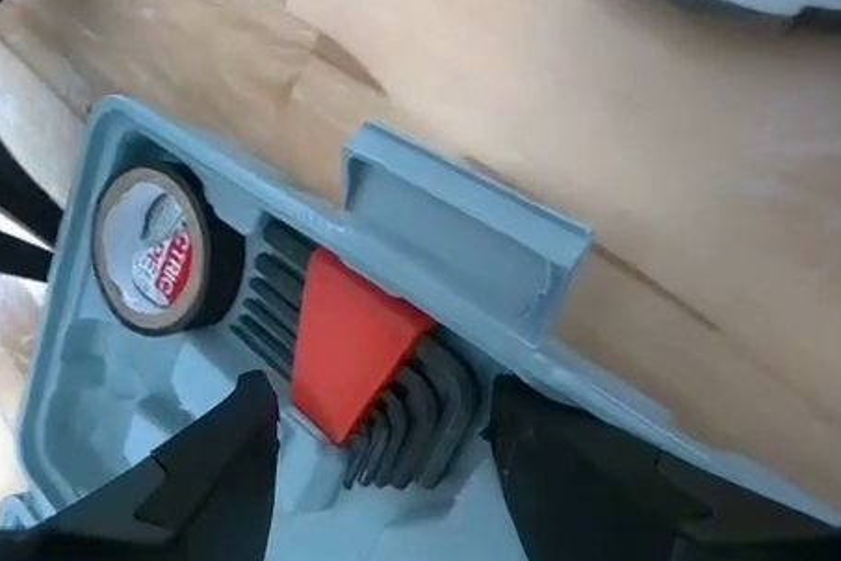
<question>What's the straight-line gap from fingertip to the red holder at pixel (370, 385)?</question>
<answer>0.3 in</answer>
